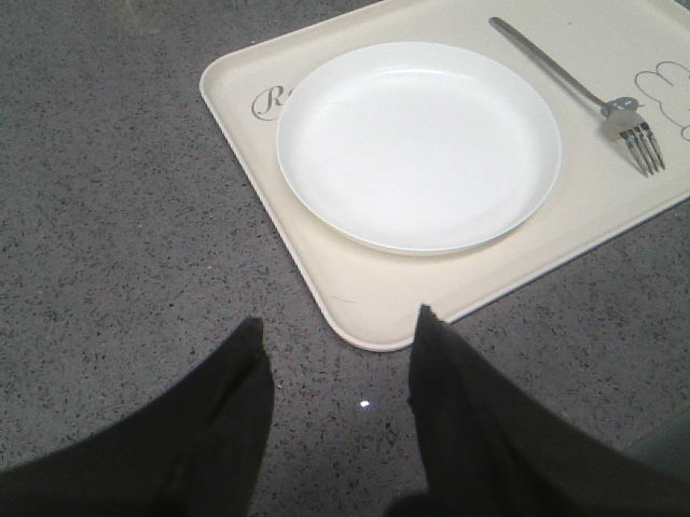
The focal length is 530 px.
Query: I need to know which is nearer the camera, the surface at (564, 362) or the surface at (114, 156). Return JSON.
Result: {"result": "surface at (564, 362)"}
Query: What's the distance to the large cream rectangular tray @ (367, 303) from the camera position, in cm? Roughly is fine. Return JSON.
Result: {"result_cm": 30}
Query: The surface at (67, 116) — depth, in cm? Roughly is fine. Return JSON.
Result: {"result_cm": 39}
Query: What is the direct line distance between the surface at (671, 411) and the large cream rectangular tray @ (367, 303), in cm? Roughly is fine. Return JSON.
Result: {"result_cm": 16}
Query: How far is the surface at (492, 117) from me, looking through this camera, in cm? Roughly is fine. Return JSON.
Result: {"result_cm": 37}
